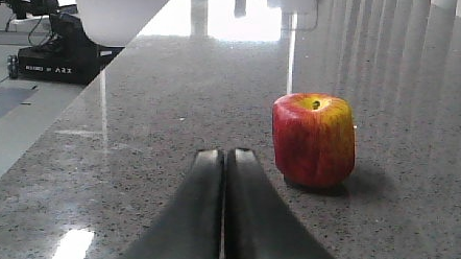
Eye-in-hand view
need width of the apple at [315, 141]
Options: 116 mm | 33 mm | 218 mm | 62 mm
62 mm
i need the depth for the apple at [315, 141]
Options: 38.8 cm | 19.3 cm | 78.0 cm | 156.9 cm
38.8 cm
